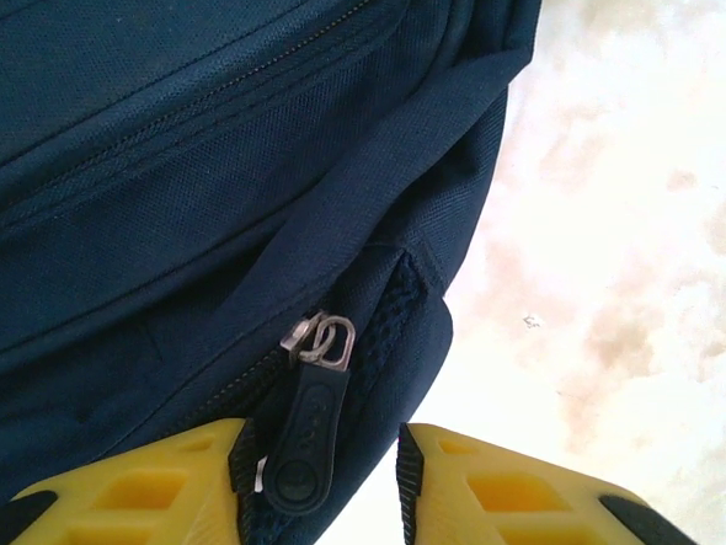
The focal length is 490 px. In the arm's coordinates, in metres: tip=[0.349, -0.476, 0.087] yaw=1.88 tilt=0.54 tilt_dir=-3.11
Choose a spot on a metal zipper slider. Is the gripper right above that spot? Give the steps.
Metal zipper slider: at (298, 470)
Spot straight below the gripper: (327, 443)
Gap right in the picture ≈ -0.006 m
Gap up in the picture ≈ -0.004 m
Picture right, in the arm's axes = (cos(yaw), sin(yaw)) = (cos(1.88), sin(1.88)) = (-0.304, 0.953)
Picture up, in the arm's axes = (-sin(yaw), cos(yaw)) = (-0.953, -0.304)
Move = gap right · picture right + gap up · picture up = -0.006 · (-0.304, 0.953) + (-0.004) · (-0.953, -0.304) = (0.006, -0.005) m
New position = tip + move = (0.349, -0.476) + (0.006, -0.005) = (0.355, -0.481) m
Length of the move = √(0.006² + (-0.005)²) = 0.008 m
Lined up (within 0.02 m)? 0.008 < 0.02, so yes
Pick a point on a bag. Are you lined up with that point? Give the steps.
Bag: at (193, 160)
Spot straight below the gripper: (327, 443)
Gap right in the picture ≈ -0.030 m
Gap up in the picture ≈ 0.061 m
Picture right, in the arm's axes = (cos(yaw), sin(yaw)) = (cos(1.88), sin(1.88)) = (-0.304, 0.953)
Picture up, in the arm's axes = (-sin(yaw), cos(yaw)) = (-0.953, -0.304)
Move = gap right · picture right + gap up · picture up = -0.030 · (-0.304, 0.953) + 0.061 · (-0.953, -0.304) = (-0.049, -0.047) m
New position = tip + move = (0.349, -0.476) + (-0.049, -0.047) = (0.300, -0.523) m
Length of the move = √((-0.049)² + (-0.047)²) = 0.068 m
Lined up (within 0.02 m)? 0.068 ≥ 0.02, so no
